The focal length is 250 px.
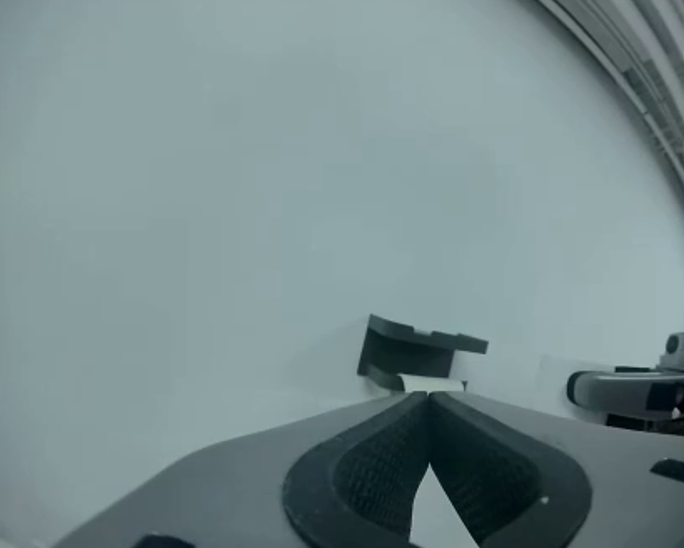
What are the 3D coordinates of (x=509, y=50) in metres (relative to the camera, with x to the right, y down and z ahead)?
(0.454, -0.698, 0.494)

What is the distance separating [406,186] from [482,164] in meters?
0.201

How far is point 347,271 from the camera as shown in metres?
0.389

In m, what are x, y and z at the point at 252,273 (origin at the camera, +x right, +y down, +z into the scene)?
(-0.127, -0.001, 0.367)

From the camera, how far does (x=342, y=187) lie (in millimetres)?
394

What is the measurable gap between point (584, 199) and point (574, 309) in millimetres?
354

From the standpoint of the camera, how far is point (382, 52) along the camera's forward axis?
1.373 feet

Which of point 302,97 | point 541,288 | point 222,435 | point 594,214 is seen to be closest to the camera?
point 222,435

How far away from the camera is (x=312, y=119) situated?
0.390 m

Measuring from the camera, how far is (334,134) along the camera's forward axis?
395 mm

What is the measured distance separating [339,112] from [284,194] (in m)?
0.175

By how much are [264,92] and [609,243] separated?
104.1cm

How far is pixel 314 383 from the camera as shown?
0.373 m

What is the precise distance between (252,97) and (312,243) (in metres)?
0.264

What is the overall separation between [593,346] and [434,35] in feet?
3.225

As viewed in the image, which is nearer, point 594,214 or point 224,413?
point 224,413

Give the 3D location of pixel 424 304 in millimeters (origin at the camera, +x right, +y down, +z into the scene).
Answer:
(138, 54, 408)

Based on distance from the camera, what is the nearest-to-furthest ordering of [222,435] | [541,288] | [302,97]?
[222,435], [302,97], [541,288]

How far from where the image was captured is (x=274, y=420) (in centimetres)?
36.0

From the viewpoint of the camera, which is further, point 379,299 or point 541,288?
point 541,288

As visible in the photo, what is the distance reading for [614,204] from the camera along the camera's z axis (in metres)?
0.546

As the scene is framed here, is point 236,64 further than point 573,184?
No

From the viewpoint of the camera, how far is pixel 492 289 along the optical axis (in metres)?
0.435
